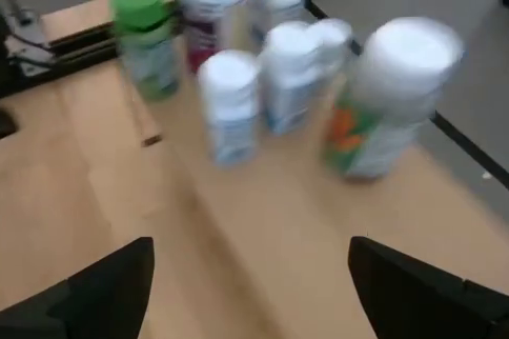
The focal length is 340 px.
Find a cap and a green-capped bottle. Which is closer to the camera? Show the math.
Cap: at (413, 48), depth ≈ 20.1 cm
Green-capped bottle: at (143, 21), depth ≈ 27.4 cm
Compare the depths: 20.1 < 27.4
Closer to the camera: cap
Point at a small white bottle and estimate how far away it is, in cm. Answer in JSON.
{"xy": [290, 54], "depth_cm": 25.4}
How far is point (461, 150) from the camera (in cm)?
152.1
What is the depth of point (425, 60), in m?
0.199
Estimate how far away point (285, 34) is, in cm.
25.8
